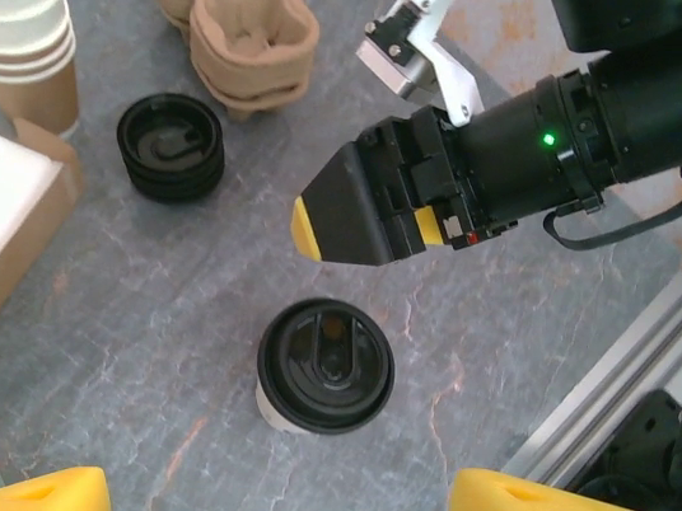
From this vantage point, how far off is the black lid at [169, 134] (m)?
0.448 meters.
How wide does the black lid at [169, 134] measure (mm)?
86 millimeters.
